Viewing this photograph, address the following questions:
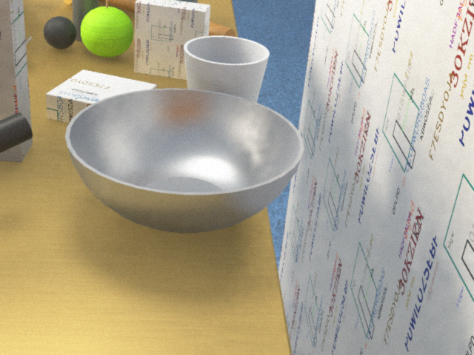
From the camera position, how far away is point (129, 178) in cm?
58.8

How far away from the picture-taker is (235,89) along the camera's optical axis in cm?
63.7

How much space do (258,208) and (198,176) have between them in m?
0.116

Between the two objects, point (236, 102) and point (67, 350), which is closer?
point (67, 350)

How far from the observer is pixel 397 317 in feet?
2.203

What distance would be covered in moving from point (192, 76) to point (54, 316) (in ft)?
0.924

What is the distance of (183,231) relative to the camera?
0.507 m

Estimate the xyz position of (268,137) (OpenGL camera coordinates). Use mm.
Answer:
(27, 34, -597)

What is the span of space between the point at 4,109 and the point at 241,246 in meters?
0.235

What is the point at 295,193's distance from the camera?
1279 mm

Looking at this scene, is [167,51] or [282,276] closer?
[167,51]

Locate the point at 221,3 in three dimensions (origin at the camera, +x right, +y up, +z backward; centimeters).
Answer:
(-2.5, 27.8, -110.7)

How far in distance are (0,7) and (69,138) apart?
0.121 meters

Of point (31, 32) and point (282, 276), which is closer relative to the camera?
point (31, 32)

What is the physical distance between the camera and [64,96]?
0.675 m

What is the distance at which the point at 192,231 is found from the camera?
509 millimetres

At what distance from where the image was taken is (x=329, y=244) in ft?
3.199
